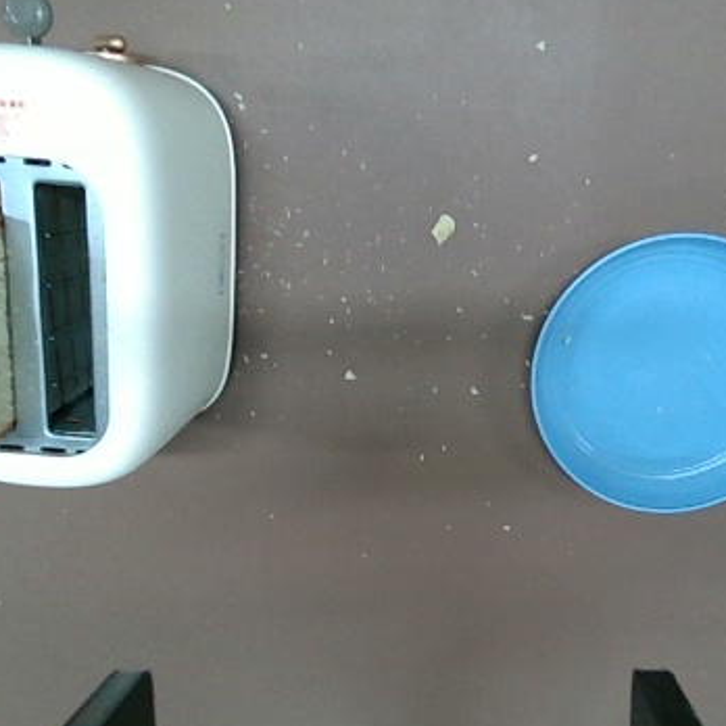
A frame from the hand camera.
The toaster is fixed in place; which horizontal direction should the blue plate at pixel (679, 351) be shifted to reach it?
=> left
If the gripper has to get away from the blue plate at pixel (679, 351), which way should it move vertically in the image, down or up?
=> down
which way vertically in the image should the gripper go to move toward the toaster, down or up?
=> up
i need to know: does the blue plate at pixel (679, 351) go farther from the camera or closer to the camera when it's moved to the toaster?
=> closer
